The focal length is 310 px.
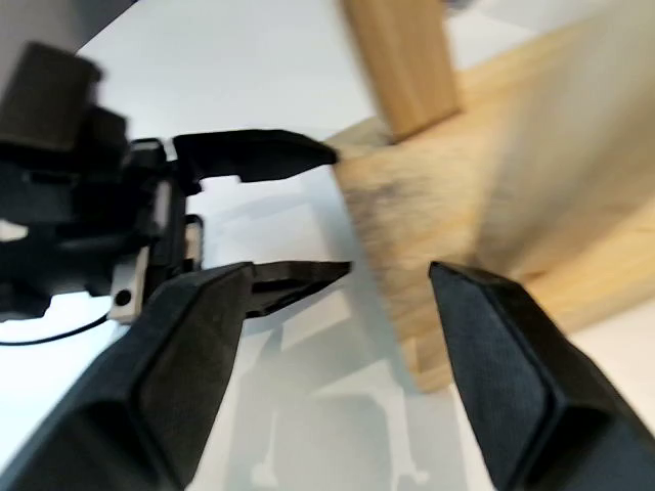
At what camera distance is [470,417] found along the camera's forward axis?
74mm

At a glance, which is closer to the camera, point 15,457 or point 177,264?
point 15,457

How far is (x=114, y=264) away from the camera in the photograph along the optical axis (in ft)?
0.455

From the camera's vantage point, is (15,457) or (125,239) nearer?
(15,457)

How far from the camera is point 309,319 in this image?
0.540 ft

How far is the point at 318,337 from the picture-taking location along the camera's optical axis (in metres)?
0.159

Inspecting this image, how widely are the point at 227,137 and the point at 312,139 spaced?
0.151 feet

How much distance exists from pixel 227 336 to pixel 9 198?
103mm

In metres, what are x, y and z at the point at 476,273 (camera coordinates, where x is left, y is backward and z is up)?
(-0.037, -0.080, -0.003)

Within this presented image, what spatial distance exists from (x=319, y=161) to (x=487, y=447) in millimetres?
155

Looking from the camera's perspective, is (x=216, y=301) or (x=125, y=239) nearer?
(x=216, y=301)

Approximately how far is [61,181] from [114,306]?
2.06 inches

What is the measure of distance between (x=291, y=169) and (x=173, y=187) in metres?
0.064

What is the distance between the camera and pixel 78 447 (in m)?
0.048

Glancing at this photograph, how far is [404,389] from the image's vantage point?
0.445 feet

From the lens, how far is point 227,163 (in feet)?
0.575

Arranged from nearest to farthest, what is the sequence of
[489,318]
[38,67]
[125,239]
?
1. [489,318]
2. [38,67]
3. [125,239]

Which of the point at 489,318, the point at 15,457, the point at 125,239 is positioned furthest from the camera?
the point at 125,239

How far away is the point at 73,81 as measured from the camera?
10.3 centimetres

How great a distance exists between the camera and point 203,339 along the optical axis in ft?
0.223

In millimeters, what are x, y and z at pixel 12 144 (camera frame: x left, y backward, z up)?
(99, -94, 36)

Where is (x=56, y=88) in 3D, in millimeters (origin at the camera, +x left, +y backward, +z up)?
(90, -101, 56)

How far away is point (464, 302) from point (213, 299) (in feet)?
0.199
